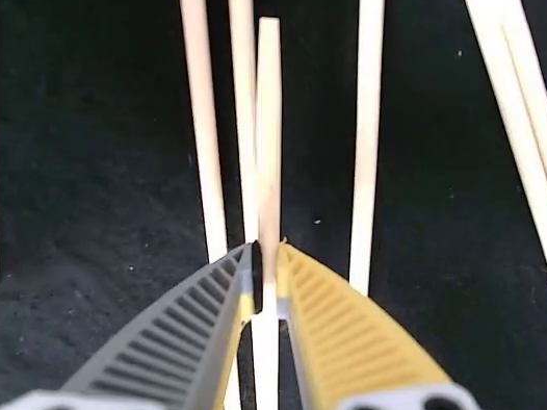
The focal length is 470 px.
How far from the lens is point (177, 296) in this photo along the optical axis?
0.342ft

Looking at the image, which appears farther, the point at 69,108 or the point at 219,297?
the point at 69,108

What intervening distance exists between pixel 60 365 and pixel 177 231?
2.86 inches

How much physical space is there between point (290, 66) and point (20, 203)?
9.7cm

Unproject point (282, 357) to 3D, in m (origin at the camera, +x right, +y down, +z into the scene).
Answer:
(0.003, 0.053, 0.167)

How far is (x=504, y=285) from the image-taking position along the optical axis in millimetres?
148

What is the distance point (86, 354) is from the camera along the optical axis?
0.174 m

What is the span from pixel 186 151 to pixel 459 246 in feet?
0.291

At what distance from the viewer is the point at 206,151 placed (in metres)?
0.141

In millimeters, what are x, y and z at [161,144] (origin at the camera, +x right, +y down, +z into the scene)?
(-34, -18, 142)

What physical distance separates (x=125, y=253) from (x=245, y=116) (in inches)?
2.43

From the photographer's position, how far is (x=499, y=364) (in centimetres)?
15.8

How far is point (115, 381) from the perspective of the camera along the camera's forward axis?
0.083 m

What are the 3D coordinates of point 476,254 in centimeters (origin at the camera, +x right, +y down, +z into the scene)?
(6.3, 1.5, 14.5)

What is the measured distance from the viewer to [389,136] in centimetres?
13.4

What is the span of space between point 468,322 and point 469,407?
0.087 meters

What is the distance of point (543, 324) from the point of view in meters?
0.151

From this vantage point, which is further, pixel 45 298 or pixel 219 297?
pixel 45 298

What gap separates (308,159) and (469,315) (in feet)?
0.244

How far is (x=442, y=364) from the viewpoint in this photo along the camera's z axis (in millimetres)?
161
